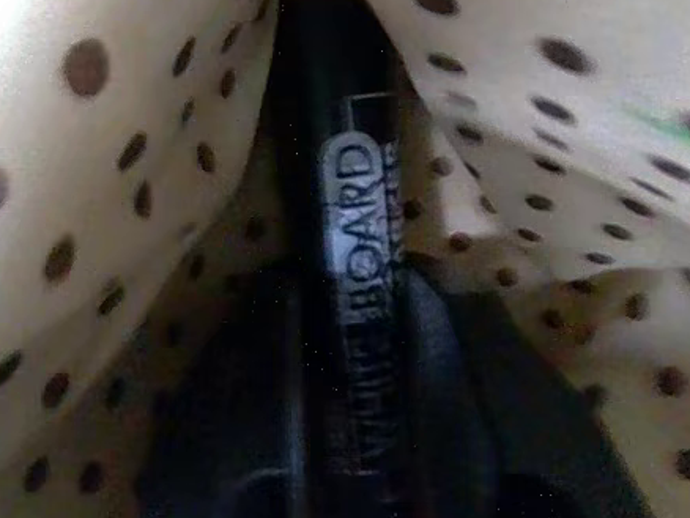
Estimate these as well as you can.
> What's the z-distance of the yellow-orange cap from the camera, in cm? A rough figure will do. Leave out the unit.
yellow-orange cap not found
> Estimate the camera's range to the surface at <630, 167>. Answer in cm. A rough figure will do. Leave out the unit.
7
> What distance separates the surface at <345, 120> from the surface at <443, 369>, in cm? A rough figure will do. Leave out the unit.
3
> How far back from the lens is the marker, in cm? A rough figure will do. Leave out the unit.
9
